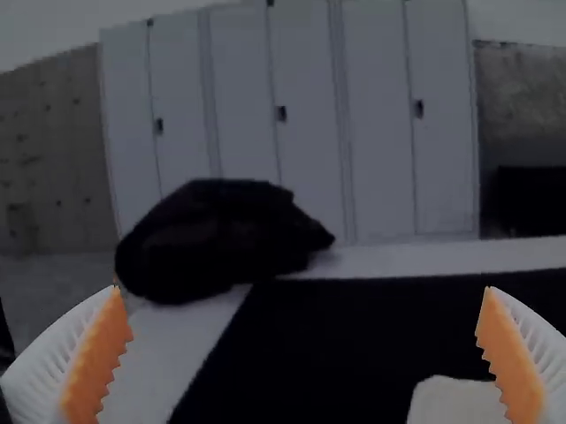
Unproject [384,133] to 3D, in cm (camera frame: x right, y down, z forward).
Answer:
(54.5, -62.7, 344.4)

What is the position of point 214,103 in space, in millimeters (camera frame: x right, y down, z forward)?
(-719, -893, 3579)

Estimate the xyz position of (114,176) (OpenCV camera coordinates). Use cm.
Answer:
(-166.3, -38.2, 387.1)

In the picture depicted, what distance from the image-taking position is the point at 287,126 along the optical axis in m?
3.540

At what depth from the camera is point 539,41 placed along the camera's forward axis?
3.511m

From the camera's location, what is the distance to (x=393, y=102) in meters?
3.377

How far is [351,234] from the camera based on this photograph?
3.675 m

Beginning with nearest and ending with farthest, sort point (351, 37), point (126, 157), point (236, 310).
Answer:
point (236, 310) < point (351, 37) < point (126, 157)

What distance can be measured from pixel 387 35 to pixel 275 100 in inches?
37.92

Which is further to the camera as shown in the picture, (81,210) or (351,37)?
(81,210)

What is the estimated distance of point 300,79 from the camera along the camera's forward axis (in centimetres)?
343.9

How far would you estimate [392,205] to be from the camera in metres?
3.568

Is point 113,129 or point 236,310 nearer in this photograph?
point 236,310

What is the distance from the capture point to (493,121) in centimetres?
379.3

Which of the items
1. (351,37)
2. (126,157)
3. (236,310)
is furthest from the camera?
(126,157)

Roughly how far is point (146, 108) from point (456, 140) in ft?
7.993

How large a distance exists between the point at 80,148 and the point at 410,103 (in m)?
2.861

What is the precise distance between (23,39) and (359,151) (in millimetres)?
3524

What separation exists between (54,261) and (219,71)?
2.337m

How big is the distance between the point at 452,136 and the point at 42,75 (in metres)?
3.702

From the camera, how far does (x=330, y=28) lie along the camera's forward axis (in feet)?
10.853

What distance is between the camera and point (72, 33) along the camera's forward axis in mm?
3690

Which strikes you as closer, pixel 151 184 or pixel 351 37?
pixel 351 37
